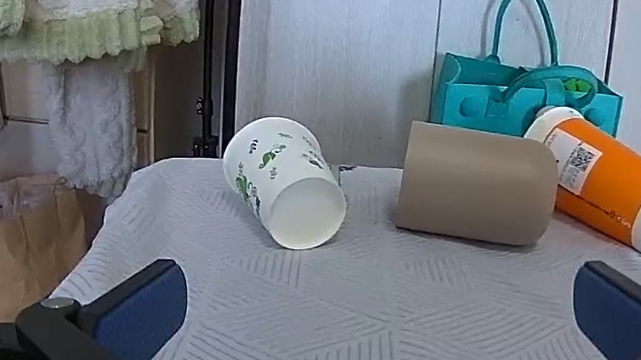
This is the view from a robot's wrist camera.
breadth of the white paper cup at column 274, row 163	56 millimeters.
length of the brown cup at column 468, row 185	102 millimeters.
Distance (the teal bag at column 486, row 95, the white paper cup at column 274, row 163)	543 millimeters.
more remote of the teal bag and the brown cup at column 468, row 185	The teal bag.
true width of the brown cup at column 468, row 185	72 millimeters.
